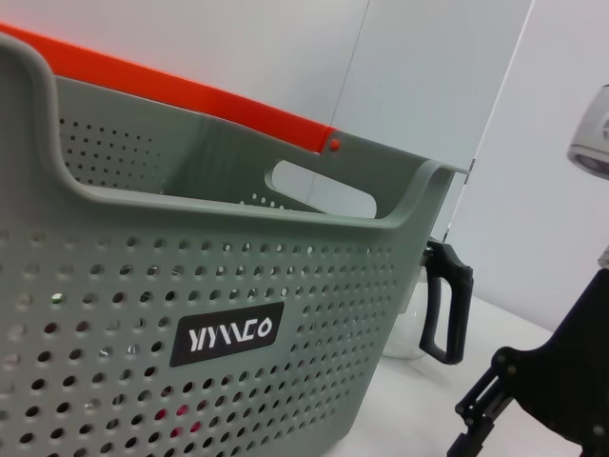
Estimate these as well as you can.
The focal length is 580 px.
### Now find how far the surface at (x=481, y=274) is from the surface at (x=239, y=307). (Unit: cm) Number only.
77.2

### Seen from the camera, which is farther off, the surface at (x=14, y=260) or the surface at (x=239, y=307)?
surface at (x=239, y=307)

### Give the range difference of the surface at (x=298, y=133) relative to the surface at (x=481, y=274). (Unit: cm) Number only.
-48.0

